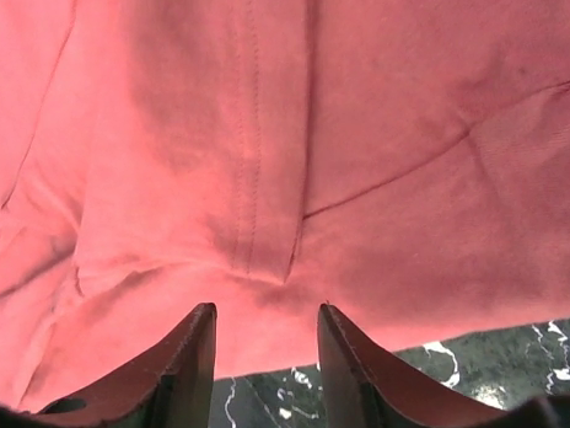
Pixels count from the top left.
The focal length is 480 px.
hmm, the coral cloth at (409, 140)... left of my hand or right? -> Right, I think.
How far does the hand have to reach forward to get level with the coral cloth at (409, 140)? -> Estimated 1.4 in.
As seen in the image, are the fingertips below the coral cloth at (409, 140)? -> Yes.
